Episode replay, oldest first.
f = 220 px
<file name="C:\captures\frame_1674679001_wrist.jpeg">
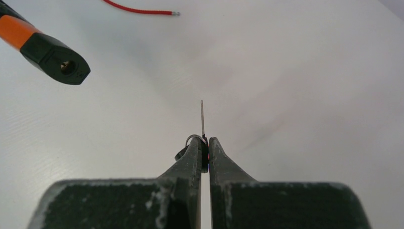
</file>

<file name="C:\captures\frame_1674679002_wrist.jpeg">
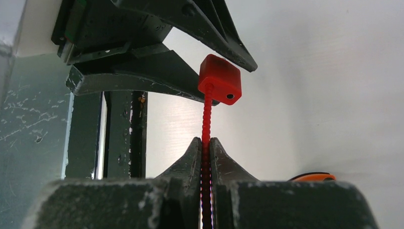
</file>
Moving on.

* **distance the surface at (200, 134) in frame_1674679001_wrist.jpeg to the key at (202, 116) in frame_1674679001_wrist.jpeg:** 2.5 cm
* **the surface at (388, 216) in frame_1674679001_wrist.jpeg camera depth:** 25.7 cm
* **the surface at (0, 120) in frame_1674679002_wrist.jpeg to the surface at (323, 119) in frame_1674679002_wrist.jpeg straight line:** 56.7 cm
